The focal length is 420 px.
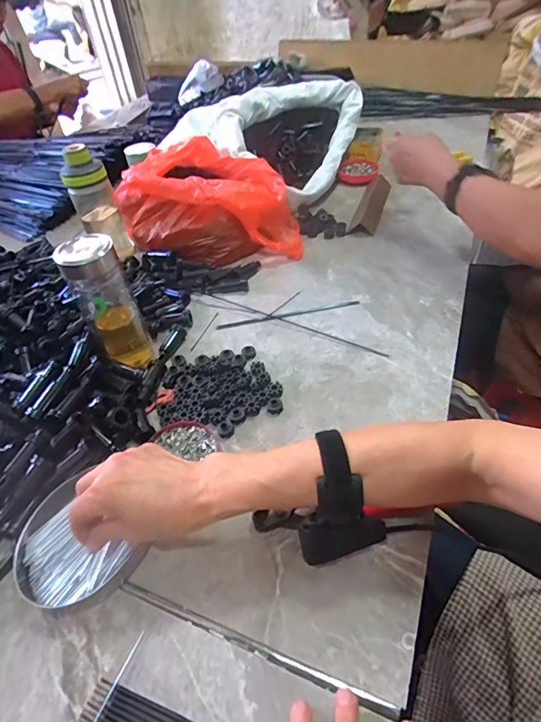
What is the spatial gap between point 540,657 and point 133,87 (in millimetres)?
2933

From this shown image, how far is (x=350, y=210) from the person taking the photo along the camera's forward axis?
0.86 metres

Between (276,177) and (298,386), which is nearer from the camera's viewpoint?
(298,386)

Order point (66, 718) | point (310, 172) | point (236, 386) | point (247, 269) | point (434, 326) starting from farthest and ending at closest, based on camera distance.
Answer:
point (310, 172) > point (247, 269) > point (434, 326) > point (236, 386) > point (66, 718)

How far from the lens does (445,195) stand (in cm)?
62.7

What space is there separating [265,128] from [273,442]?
77.1 centimetres

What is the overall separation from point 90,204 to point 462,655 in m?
0.82

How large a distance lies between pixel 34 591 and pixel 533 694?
49.2cm

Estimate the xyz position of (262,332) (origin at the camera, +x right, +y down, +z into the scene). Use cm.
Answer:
(-1.1, -4.1, 59.8)

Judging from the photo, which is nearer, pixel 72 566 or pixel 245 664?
pixel 245 664

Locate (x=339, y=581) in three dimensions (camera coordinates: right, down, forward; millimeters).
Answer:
(61, 193, 368)

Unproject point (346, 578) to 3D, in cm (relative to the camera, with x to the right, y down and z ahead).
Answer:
(6.7, 19.1, 36.9)

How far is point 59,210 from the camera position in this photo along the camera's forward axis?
882mm

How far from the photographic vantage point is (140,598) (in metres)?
0.37

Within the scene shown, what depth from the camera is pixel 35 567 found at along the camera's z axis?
37.8 centimetres

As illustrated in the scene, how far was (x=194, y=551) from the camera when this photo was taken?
1.282 feet

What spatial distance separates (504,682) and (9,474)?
0.55 m

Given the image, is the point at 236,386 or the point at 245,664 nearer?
the point at 245,664

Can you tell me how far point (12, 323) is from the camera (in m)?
0.59

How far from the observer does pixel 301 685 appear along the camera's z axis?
318 millimetres

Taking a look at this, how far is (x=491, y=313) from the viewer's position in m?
0.87

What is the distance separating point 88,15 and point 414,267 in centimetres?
249.5

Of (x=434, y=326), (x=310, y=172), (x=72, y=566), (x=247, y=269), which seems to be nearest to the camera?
(x=72, y=566)
